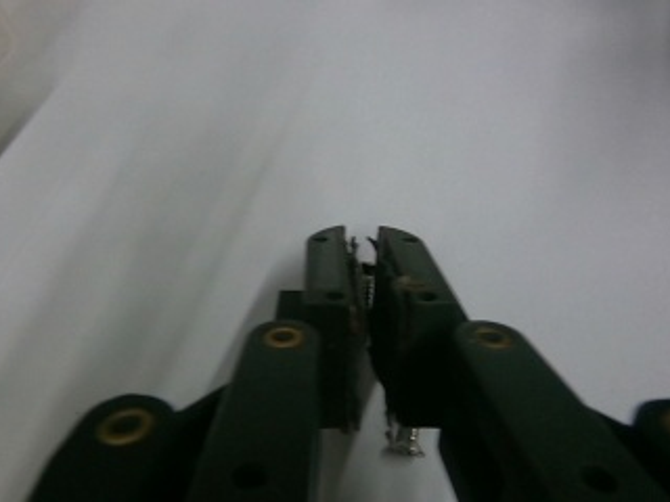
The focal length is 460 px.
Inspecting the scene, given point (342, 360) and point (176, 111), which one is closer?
point (342, 360)

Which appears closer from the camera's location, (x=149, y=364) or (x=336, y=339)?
(x=336, y=339)

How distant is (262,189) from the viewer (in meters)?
0.122

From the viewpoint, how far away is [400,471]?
9.9cm

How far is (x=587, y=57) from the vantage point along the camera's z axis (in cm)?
15.7

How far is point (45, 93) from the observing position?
124 mm

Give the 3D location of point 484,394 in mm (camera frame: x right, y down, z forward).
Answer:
(20, 19, 61)

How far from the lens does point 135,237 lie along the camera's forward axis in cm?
11.1

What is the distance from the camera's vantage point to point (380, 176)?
5.04 inches

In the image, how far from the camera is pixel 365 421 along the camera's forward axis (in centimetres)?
9.6

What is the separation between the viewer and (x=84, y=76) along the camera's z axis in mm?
128

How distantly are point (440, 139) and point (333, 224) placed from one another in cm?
4.4

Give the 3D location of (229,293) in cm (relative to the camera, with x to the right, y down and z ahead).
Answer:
(-2.6, 1.0, 10.9)

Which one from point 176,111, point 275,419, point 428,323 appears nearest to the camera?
point 275,419

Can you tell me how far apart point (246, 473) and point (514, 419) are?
0.033 metres

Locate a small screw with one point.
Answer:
[361,275]

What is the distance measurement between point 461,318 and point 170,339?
0.065m
